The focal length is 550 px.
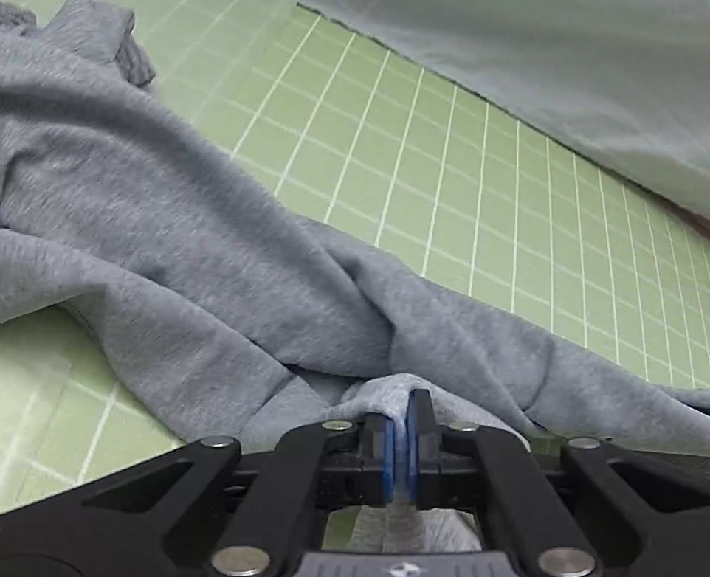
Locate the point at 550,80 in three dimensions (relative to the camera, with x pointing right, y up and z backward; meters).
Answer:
(0.197, 0.213, -0.511)

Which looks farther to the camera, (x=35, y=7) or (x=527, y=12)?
(x=527, y=12)

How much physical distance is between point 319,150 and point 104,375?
0.225 meters

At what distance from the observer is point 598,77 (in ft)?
1.624

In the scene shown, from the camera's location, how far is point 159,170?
237mm

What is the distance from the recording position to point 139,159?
233mm

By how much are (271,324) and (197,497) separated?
180 mm

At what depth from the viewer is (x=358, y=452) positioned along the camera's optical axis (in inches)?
4.19

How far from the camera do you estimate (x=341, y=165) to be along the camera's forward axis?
1.305 feet

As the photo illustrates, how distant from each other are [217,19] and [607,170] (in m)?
0.442

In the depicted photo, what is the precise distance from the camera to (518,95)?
525 mm

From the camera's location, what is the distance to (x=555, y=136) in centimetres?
54.1

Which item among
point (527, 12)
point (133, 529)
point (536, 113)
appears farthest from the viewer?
point (536, 113)

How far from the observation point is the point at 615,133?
526 millimetres

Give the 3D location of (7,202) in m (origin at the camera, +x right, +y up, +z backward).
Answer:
(-0.167, 0.039, -0.224)

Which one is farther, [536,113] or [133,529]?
[536,113]

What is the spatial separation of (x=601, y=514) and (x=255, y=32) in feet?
1.501

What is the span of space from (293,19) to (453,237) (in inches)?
10.01

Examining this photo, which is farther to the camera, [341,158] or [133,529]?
[341,158]

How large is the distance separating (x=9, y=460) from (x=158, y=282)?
116mm

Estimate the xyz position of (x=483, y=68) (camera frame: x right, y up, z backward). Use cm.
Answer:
(12.6, 22.2, -51.5)

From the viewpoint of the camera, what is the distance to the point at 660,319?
47.7 cm

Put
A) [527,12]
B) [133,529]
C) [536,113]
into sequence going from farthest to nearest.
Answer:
[536,113] → [527,12] → [133,529]
